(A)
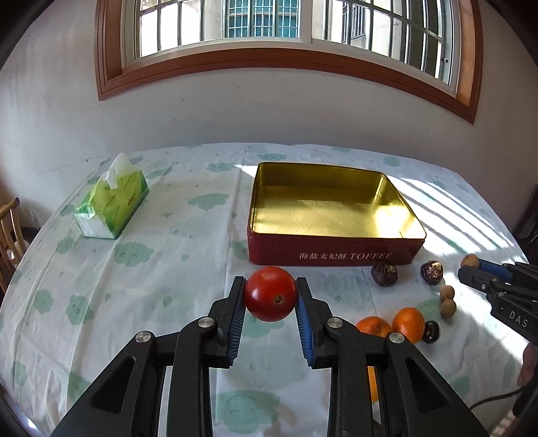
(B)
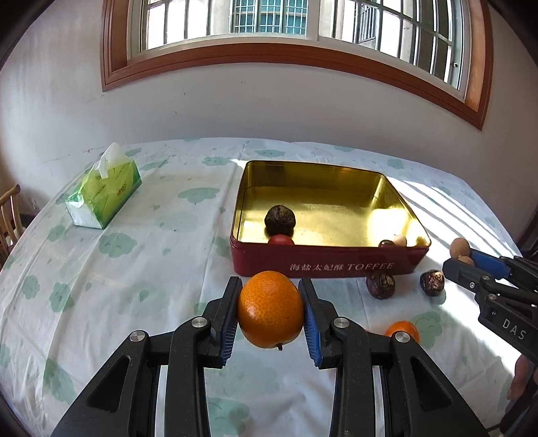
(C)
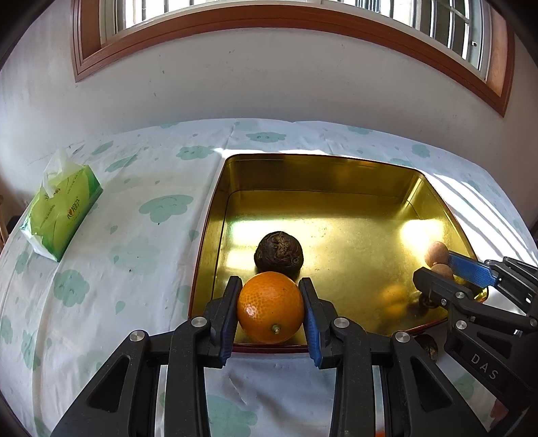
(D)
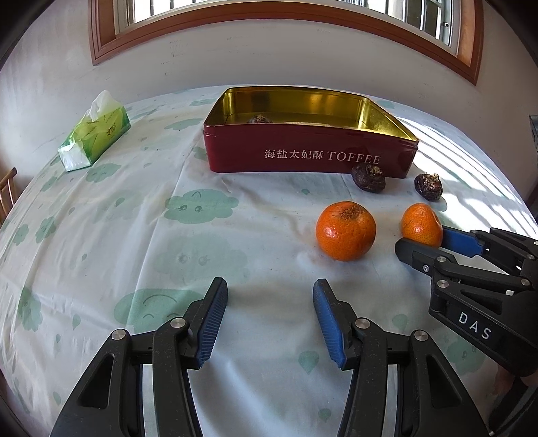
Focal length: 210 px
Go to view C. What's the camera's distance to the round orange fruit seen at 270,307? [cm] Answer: 8.7
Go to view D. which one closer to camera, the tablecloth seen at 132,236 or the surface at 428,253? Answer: surface at 428,253
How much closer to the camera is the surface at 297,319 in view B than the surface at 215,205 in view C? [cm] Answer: 7.7
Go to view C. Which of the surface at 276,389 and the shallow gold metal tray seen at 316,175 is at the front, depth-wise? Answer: surface at 276,389
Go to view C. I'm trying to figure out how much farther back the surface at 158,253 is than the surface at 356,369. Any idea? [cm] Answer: 12.9
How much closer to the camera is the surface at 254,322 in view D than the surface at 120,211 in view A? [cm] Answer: 16.2
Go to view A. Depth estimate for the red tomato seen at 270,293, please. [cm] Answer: 9.7
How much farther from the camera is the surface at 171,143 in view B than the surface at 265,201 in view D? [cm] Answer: 33.0
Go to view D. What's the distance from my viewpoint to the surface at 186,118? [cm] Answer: 32.0
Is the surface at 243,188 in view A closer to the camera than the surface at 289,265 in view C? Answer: no
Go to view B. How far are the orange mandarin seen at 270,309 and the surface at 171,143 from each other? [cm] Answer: 55.8
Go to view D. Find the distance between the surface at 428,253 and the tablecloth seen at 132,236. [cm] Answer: 22.3
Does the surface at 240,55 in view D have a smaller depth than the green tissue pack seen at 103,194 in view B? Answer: no
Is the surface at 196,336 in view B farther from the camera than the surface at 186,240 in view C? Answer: no
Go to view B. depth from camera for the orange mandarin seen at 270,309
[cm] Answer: 8.6
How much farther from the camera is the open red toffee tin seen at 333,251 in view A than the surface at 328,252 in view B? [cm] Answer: 3.8
